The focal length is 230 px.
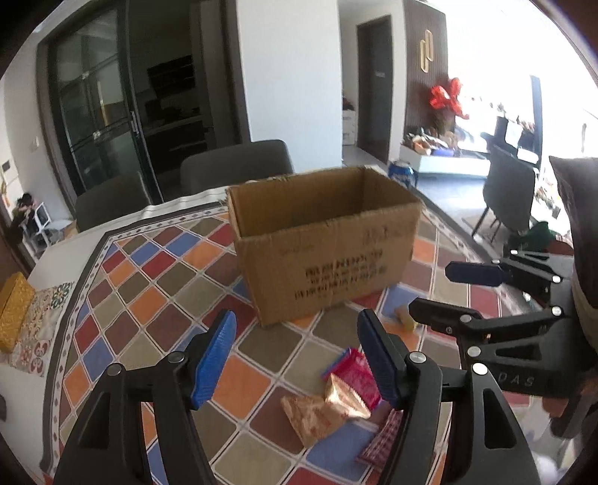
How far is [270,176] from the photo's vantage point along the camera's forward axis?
2.366 ft

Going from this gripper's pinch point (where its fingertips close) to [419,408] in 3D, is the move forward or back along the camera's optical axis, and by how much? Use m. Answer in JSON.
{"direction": "back", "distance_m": 0.080}

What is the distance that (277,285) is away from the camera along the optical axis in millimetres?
258

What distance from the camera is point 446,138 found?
2005 mm

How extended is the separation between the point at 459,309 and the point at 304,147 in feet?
4.860

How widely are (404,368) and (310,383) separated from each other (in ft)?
0.701

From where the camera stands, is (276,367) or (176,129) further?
(176,129)

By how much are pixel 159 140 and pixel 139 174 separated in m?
2.704

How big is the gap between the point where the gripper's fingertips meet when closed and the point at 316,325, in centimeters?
19.6

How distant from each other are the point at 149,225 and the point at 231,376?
1.660ft

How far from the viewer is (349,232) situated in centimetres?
24.0

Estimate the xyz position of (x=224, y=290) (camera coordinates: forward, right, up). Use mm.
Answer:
(369, -119, -62)

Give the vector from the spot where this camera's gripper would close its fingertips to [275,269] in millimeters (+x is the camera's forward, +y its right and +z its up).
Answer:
(112, -22, 17)

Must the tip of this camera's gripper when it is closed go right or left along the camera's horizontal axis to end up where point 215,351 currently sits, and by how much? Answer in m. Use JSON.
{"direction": "left", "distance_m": 0.035}

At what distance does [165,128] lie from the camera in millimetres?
2511

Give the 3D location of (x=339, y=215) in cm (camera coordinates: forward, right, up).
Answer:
(40.3, 7.7, 6.8)

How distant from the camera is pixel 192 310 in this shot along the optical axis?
1.112 feet

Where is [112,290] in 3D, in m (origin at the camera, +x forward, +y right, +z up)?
(0.375, -0.396, -0.079)

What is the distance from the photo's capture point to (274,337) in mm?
301

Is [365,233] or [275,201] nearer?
[365,233]

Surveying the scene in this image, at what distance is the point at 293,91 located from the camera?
1.131 m

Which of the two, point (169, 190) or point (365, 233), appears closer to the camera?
point (365, 233)

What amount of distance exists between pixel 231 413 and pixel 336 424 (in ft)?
0.410

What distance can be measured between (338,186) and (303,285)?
0.613 ft

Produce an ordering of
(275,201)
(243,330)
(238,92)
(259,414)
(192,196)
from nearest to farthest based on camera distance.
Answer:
(259,414) < (243,330) < (275,201) < (192,196) < (238,92)

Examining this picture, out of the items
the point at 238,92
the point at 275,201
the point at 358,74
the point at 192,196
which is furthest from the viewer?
the point at 358,74

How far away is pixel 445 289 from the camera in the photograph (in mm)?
334
